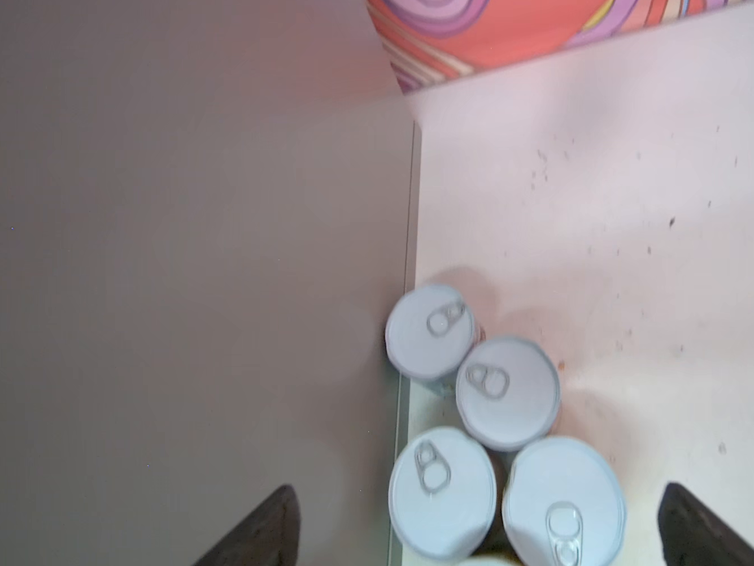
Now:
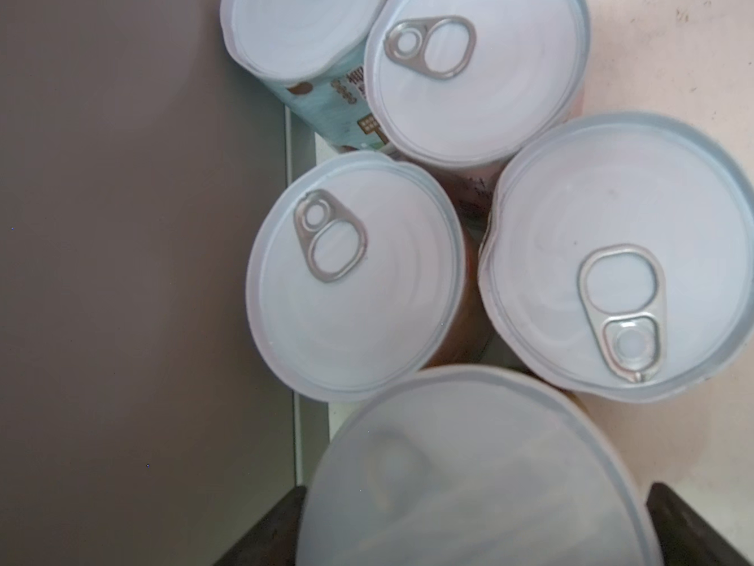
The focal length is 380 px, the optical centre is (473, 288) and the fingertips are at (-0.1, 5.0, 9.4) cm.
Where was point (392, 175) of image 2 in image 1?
[465, 443]
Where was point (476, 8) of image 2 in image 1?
[511, 367]
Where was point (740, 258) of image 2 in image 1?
[615, 521]
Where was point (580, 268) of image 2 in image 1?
[548, 511]
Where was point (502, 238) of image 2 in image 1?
[513, 489]
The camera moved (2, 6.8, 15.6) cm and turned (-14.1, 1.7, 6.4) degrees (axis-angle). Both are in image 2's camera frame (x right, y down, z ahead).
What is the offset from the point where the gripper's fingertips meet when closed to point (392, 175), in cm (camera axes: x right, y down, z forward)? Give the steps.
In image 1: (465, 443)
Lens distortion: small, but non-square pixels can throw off triangulation
Estimated depth ≈ 12.2 cm
Right of the camera ≈ -2.6 cm
Down from the camera ≈ -3.4 cm
Offset = (right, down, depth) − fingertips = (-2.6, -3.4, 12.2) − (-0.1, 5.0, 9.4) = (-2.5, -8.4, 2.8) cm
Between the fingers? no
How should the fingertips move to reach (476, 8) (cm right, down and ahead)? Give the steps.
In image 1: (511, 367)
Lens distortion: small, but non-square pixels can throw off triangulation
Estimated depth ≈ 12.7 cm
Right of the camera ≈ 0.1 cm
Down from the camera ≈ -8.8 cm
Offset = (right, down, depth) − fingertips = (0.1, -8.8, 12.7) − (-0.1, 5.0, 9.4) = (0.2, -13.8, 3.3) cm
Between the fingers? no
